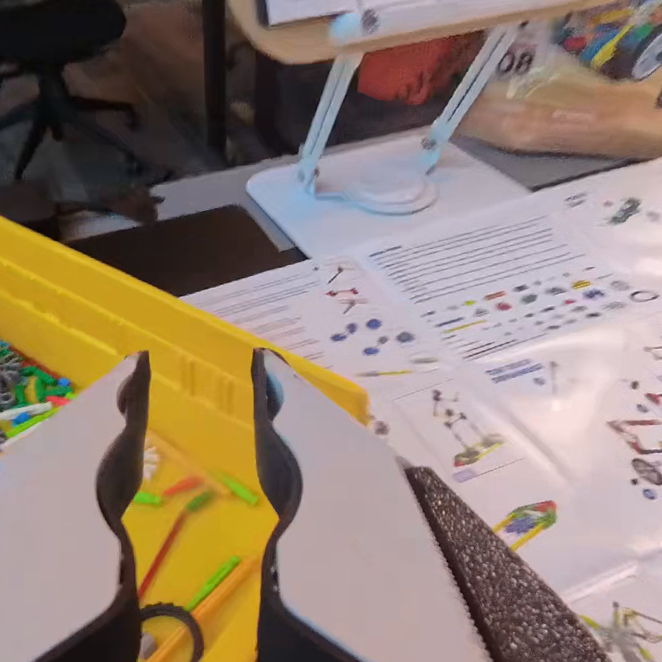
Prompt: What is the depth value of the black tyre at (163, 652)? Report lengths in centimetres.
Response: The camera is 21.7 centimetres from the black tyre at (163, 652).

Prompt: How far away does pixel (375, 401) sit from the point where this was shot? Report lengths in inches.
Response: The depth is 14.1 inches.

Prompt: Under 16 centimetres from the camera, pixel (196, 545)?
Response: No

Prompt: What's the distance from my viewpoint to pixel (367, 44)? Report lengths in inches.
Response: It's about 15.6 inches away.

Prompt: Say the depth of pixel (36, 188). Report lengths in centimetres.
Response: Approximately 46.5 centimetres.

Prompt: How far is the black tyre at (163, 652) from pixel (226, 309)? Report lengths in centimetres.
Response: Approximately 24.7 centimetres.

